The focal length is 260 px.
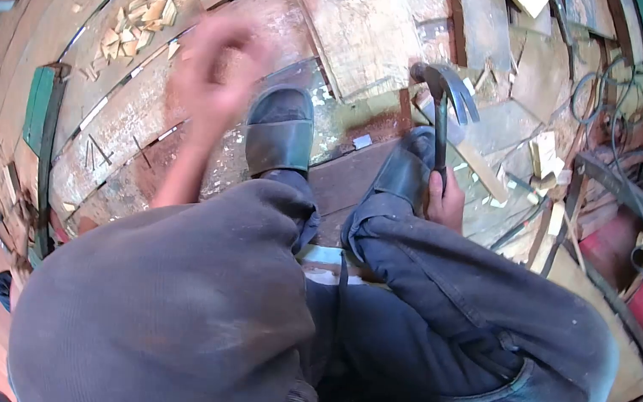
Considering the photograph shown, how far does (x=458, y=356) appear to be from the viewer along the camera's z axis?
6.57 inches

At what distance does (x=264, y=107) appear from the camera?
1.249ft

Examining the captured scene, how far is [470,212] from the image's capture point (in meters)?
0.543

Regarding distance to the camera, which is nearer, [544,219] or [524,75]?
[524,75]

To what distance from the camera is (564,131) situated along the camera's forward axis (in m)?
0.417

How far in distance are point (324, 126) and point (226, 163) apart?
0.623 feet

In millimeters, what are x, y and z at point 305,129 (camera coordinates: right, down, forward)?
(-26, -112, 395)

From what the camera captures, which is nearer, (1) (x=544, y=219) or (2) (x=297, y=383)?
(2) (x=297, y=383)

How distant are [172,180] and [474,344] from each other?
1.074 ft

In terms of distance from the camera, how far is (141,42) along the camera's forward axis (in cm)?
30.8

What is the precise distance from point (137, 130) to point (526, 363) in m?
0.635

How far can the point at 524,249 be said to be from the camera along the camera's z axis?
65.4 centimetres

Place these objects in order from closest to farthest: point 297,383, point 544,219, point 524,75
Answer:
point 297,383, point 524,75, point 544,219

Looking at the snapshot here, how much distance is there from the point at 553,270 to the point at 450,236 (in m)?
0.708

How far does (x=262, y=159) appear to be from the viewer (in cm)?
39.1

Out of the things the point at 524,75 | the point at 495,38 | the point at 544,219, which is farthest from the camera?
the point at 544,219

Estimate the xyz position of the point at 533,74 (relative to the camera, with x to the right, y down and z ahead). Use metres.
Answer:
(0.428, -0.257, 0.351)

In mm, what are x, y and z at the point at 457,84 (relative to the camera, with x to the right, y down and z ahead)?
(149, -130, 240)

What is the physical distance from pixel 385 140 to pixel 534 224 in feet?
1.947

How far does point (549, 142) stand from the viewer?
414mm

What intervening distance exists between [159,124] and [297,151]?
0.277m

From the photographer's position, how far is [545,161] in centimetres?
43.9
